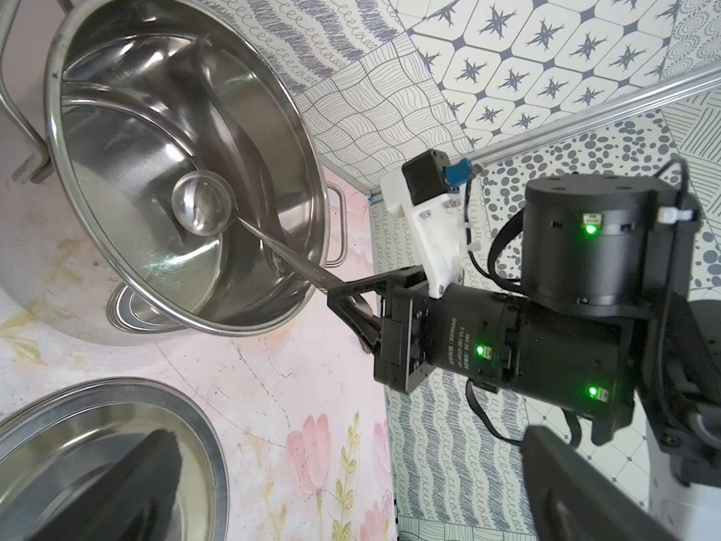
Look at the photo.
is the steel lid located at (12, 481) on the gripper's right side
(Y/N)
N
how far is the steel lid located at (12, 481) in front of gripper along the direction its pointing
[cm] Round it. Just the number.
10
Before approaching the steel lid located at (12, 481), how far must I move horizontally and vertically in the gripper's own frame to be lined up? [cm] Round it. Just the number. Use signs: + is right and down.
(-25, 18)
